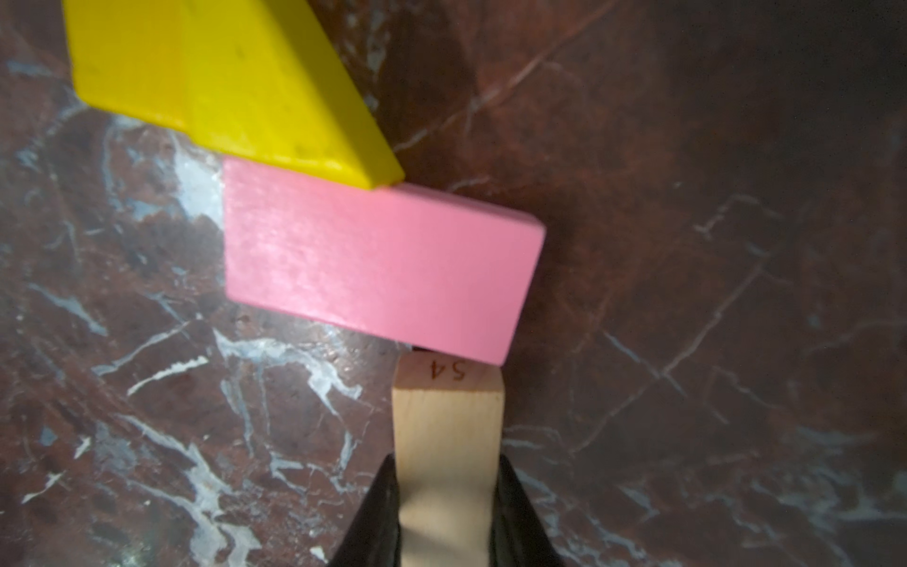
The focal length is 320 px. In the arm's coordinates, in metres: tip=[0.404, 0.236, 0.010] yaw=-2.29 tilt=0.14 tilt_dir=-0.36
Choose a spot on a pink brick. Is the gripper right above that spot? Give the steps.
Pink brick: pixel (378, 270)
Where the gripper would land: (447, 465)
Offset right in the picture ≈ -0.013 m
Offset up in the picture ≈ 0.060 m
Picture right, in the arm's axes = (cos(yaw), sin(yaw)) = (cos(-2.29), sin(-2.29)) = (-0.659, -0.752)
Picture up, in the arm's axes = (-sin(yaw), cos(yaw)) = (0.752, -0.659)
Move = offset right × picture right + offset up × picture up = -0.013 × (-0.659, -0.752) + 0.060 × (0.752, -0.659) = (0.054, -0.030) m
Target = tip + move = (0.404, 0.236) + (0.054, -0.030) = (0.458, 0.206) m
Length of the move = √(0.054² + (-0.030)²) = 0.062 m
Lined up (within 0.02 m)? 0.062 ≥ 0.02, so no
